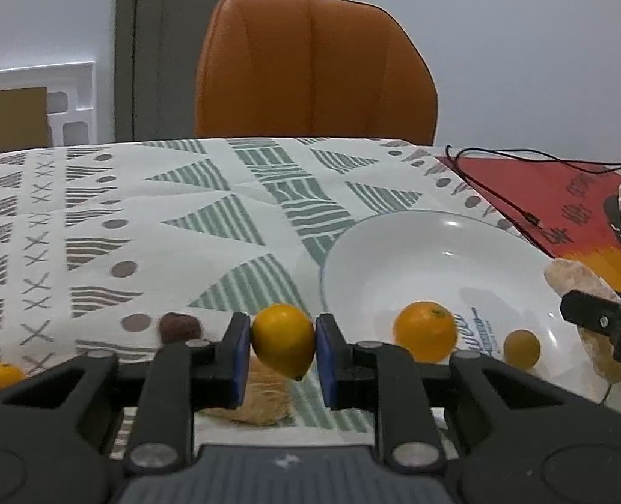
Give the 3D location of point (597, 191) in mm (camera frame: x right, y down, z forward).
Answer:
(458, -87, 601)

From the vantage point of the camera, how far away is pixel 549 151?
91.7 centimetres

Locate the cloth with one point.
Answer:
(8,238)

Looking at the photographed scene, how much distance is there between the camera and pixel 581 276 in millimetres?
236

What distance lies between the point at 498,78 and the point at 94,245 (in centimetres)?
106.5

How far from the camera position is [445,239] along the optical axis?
0.343m

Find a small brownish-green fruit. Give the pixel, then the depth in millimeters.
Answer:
(522,348), 260 millimeters

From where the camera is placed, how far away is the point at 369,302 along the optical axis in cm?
29.1

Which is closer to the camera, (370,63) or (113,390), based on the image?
(113,390)

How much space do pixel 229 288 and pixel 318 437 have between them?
4.62 inches

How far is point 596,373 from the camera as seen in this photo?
0.236m

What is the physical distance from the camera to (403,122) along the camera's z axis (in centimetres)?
82.1

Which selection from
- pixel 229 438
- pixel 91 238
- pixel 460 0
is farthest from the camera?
pixel 460 0

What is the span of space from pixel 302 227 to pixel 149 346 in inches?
6.61

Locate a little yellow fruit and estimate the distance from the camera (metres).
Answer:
(283, 339), 0.136 metres

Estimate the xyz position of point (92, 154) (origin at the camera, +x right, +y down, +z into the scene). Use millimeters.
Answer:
(-227, -100, 419)

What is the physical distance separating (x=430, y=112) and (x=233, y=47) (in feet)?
1.303

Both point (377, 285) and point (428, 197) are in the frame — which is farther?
point (428, 197)

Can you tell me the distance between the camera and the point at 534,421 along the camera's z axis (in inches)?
2.60

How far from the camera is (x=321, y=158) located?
19.14 inches
